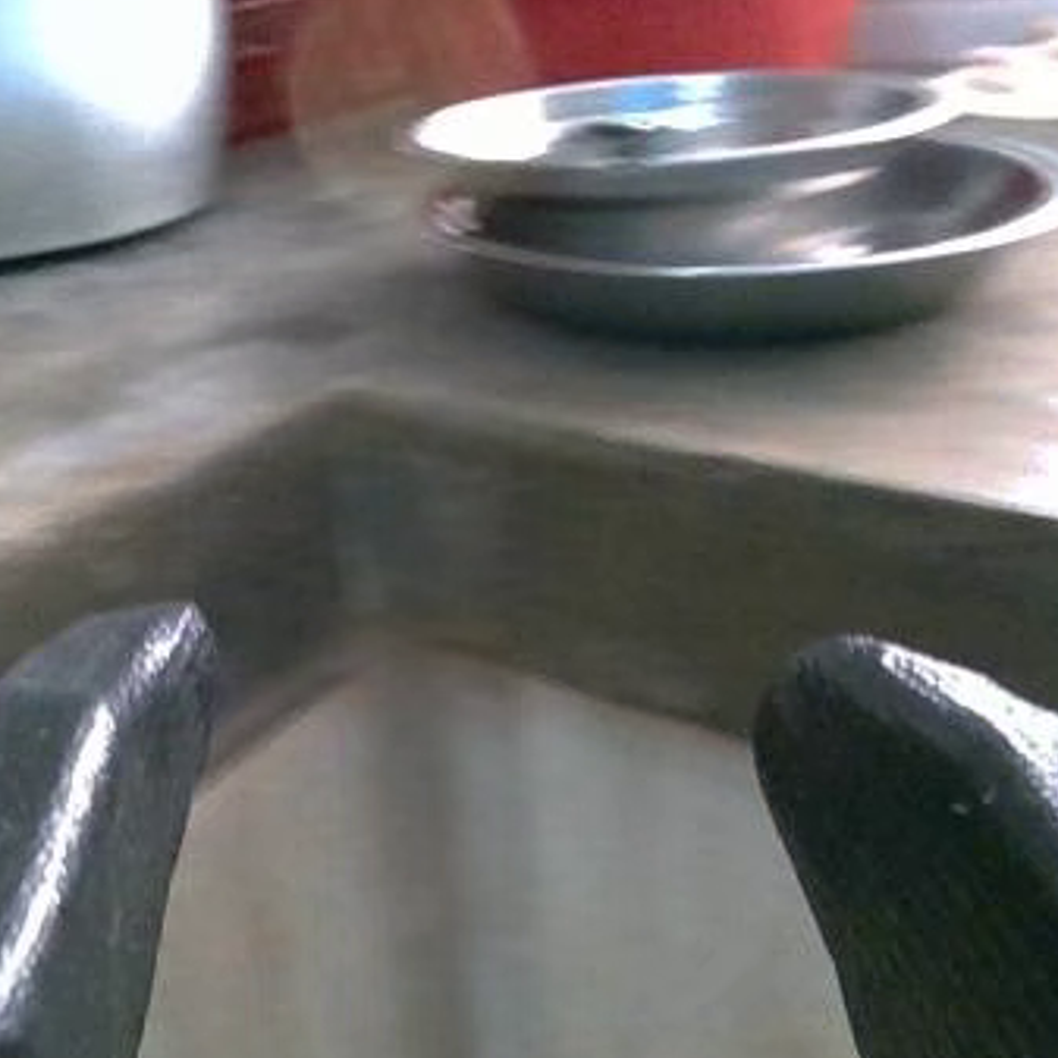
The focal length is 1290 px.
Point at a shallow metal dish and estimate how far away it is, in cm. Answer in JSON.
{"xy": [594, 136], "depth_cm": 44.3}
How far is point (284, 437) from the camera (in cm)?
33.3
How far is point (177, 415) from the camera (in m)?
0.34
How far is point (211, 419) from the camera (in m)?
0.34
